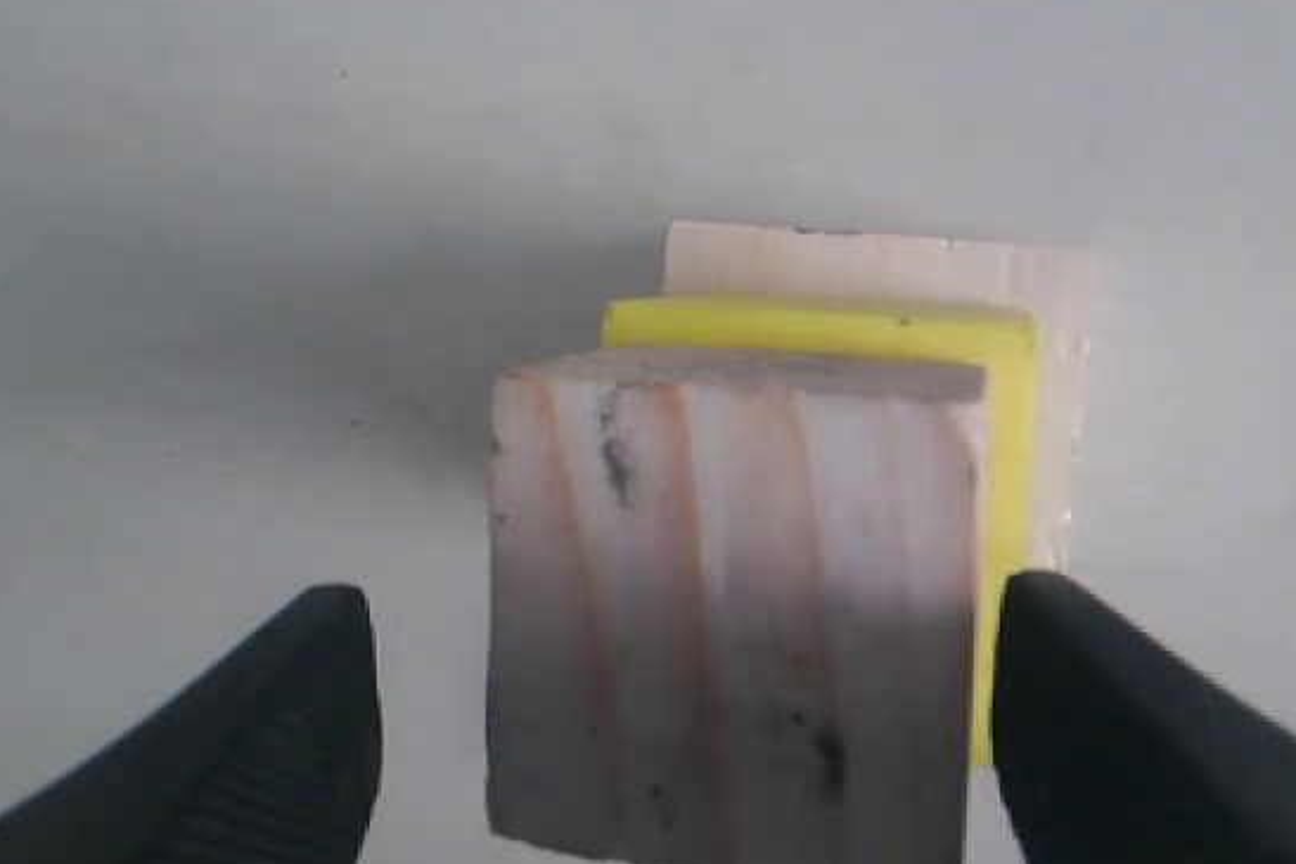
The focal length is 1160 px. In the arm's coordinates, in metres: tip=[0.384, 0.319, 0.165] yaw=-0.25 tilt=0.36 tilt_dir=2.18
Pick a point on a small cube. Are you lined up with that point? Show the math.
Small cube: pixel (738, 529)
Going straight down, the gripper lands at: (686, 667)
Offset right in the image ≈ 0.005 m
Offset up in the image ≈ 0.015 m
Image right, in the arm's axes = (cos(yaw), sin(yaw)) = (cos(-0.25), sin(-0.25)) = (0.969, -0.247)
Image up, in the arm's axes = (-sin(yaw), cos(yaw)) = (0.247, 0.969)
Move = offset right × image right + offset up × image up = 0.005 × (0.969, -0.247) + 0.015 × (0.247, 0.969) = (0.009, 0.013) m
Goal = tip + move = (0.384, 0.319) + (0.009, 0.013) = (0.393, 0.332) m
Distance to move = √(0.009² + 0.013²) = 0.016 m
Lined up (within 0.02 m)? 0.016 < 0.02, so yes
